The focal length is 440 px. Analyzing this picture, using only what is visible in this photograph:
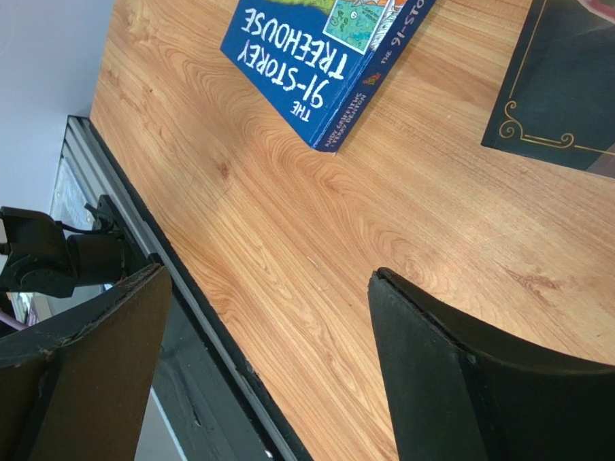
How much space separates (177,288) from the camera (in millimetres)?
460

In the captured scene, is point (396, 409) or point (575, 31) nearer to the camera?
point (396, 409)

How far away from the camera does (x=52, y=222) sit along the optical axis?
46.9cm

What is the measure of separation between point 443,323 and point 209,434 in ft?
1.260

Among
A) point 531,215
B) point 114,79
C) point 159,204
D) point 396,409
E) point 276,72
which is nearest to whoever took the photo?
point 396,409

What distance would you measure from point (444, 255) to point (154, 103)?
14.78 inches

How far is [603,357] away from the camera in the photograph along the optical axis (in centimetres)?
20.0

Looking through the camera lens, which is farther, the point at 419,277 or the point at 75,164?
the point at 75,164

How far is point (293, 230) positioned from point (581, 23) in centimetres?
20.5

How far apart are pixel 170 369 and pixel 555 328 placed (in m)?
0.376

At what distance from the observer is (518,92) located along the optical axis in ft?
0.693

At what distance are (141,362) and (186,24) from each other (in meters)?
0.401

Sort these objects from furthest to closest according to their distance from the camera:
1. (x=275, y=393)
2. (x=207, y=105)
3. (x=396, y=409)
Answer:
1. (x=207, y=105)
2. (x=275, y=393)
3. (x=396, y=409)

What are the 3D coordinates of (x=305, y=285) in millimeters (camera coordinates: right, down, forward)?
(-3, 40, 323)

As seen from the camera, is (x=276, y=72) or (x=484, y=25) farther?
(x=276, y=72)

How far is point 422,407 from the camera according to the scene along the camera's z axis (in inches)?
3.96

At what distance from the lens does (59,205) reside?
0.729 m

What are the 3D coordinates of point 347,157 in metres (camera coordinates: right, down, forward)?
(0.026, -0.048, 0.293)

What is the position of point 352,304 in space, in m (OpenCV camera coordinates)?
(0.029, 0.049, 0.294)

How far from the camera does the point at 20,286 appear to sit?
1.393 feet

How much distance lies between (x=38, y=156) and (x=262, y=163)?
55.1 centimetres

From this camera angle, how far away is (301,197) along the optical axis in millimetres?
324

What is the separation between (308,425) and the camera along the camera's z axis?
0.325 metres
